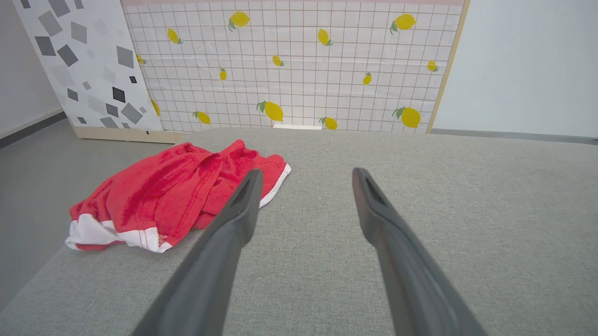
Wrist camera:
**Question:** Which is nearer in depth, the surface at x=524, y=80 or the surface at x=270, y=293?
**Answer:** the surface at x=270, y=293

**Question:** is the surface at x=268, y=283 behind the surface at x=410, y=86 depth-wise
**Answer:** no

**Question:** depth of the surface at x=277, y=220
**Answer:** 27.4 centimetres

